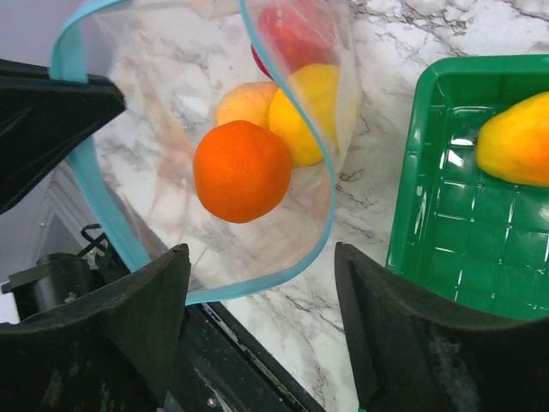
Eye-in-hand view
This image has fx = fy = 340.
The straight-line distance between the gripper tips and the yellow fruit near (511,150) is 170mm.
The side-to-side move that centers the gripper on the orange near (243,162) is 16mm to the left.
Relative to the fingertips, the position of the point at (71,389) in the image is lower.
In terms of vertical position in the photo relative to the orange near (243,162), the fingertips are further down.
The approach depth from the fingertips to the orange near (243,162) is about 87mm.
